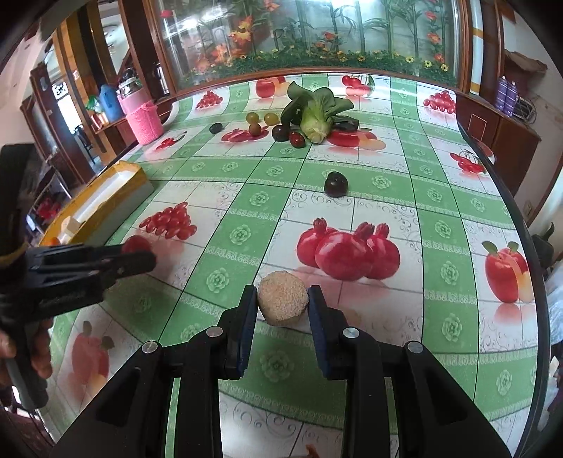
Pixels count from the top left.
1. Printed on a clear overhead transparency and flipped over, which side of the tomato near (135, 243) would the dark plum show up on, left or right?
Left
2. Is pulling the dark plum to the left in the photo a way to move it away from the tomato near (135, 243)?
No
3. If this photo were printed as a transparency, would the tray near (106, 207) appear on the right or left when viewed face-down?
Right
4. Does the part of the tray near (106, 207) lie within pixel columns width / 2 to width?
No
